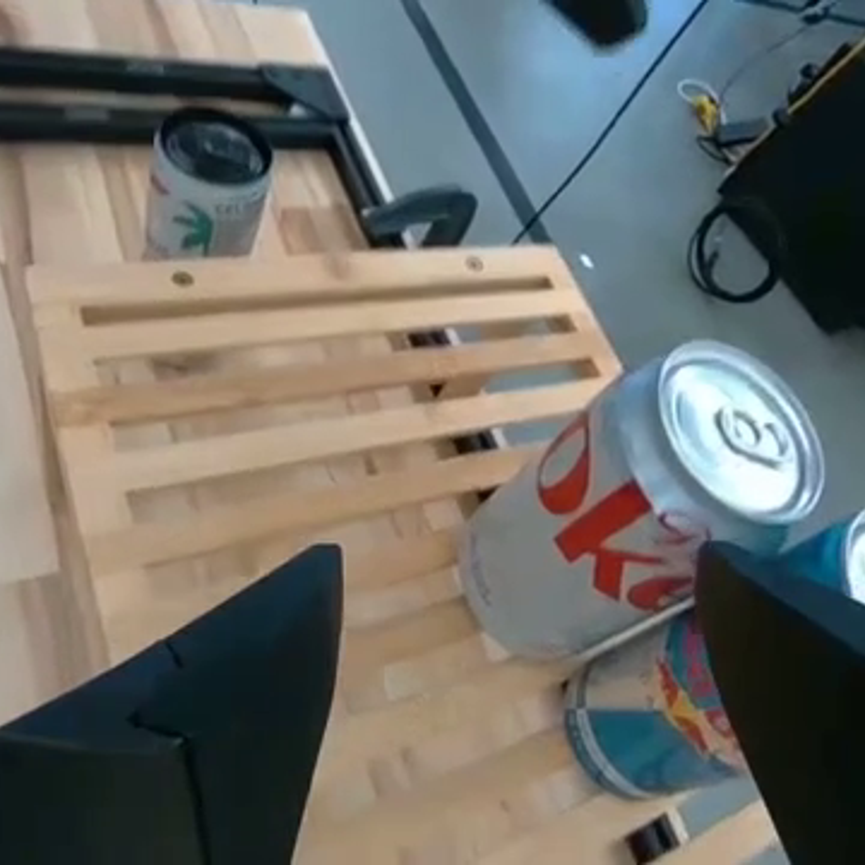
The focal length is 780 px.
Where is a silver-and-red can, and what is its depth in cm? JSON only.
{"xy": [683, 467], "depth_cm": 19.4}
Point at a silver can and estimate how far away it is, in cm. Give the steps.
Position in the image: (212, 154)
Edges: (150, 181), (267, 191)
Apparent size = sqrt((267 - 150)**2 + (191 - 181)**2) = 117 px
Actual size ~ 5.5 cm
Depth = focal length * actual size / apparent size = 780 * 5.5 / 117 = 36.7 cm
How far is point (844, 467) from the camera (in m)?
2.067
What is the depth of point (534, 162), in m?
2.267
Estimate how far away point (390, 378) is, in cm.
32.7
